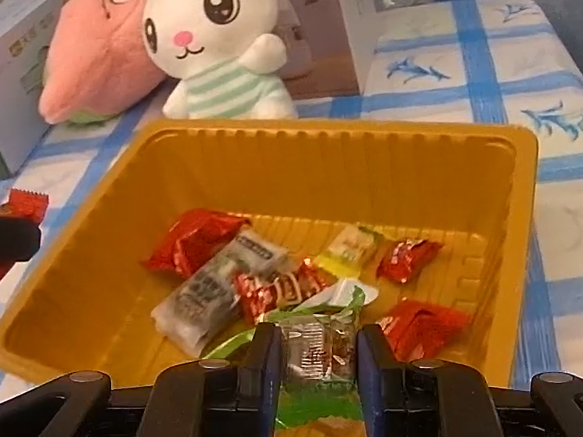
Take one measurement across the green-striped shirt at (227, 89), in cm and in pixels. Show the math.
Physical size ≈ 7.8 cm
Opposite edges: (185, 92), (283, 86)
Size in the image = √((283 - 185)² + (92 - 86)²) = 98 px
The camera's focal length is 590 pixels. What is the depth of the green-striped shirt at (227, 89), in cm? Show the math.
Depth = focal length × physical size / size in the image = 590 × 7.8 / 98 = 47.0 cm
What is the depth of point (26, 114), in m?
0.579
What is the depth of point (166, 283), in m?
0.385
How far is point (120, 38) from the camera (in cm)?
53.1
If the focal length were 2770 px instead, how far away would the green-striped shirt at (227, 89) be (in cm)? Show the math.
Depth = focal length × physical size / size in the image = 2770 × 7.8 / 98 = 220.5 cm
